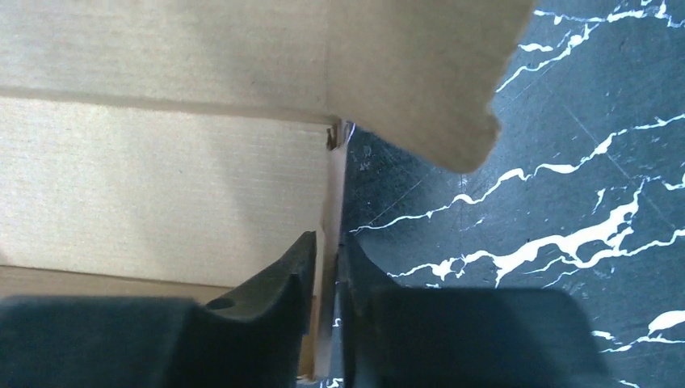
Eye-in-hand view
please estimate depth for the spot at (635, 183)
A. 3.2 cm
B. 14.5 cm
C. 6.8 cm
B
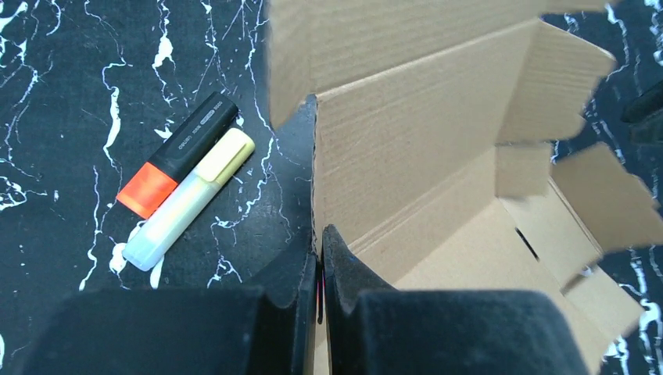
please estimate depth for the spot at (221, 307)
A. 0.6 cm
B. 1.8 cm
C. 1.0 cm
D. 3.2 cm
D
